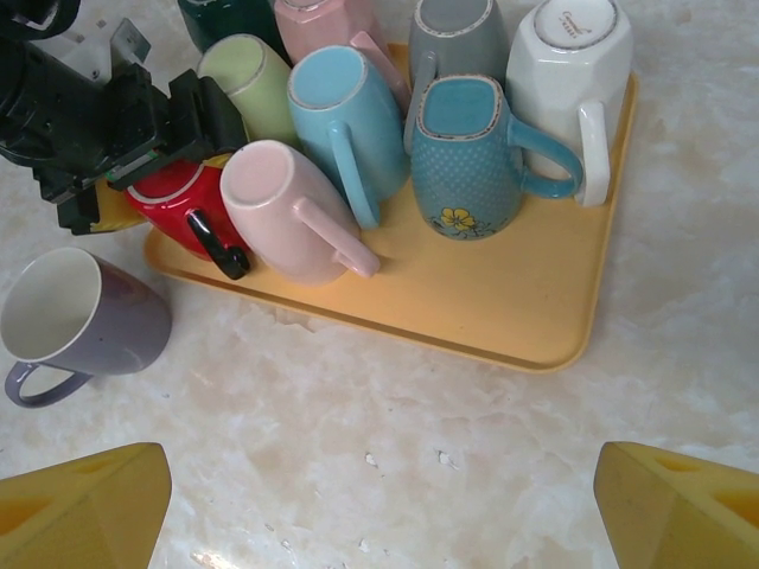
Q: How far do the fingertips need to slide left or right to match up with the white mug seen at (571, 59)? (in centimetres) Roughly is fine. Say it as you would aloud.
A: eleven centimetres right
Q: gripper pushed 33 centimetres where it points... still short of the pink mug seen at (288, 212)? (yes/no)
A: no
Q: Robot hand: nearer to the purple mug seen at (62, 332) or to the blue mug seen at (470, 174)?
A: the blue mug
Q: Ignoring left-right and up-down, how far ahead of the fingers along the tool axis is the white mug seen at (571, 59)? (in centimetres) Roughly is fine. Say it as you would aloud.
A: twenty-three centimetres
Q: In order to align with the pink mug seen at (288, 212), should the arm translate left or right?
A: left
